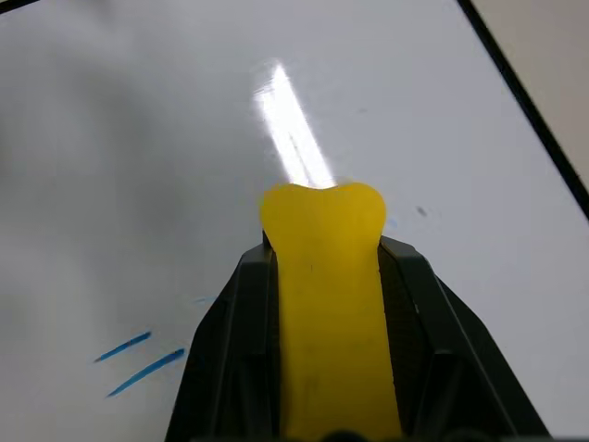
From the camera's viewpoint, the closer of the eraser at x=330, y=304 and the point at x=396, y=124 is the eraser at x=330, y=304.
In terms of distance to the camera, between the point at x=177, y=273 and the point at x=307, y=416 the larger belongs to the point at x=177, y=273.
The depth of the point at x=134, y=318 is 119 mm.
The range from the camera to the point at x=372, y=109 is 135 mm.
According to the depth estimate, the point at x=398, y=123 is 134 mm from the camera.
